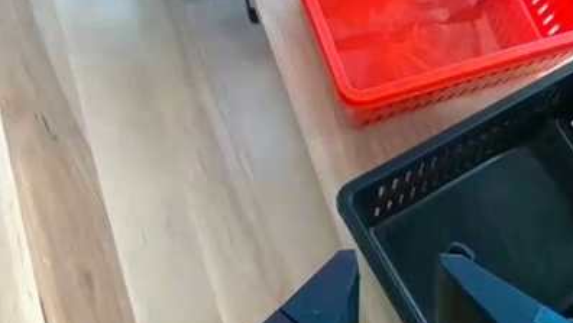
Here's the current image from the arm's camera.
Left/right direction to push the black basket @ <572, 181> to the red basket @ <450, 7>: left.
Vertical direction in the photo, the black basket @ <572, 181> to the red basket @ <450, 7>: up.
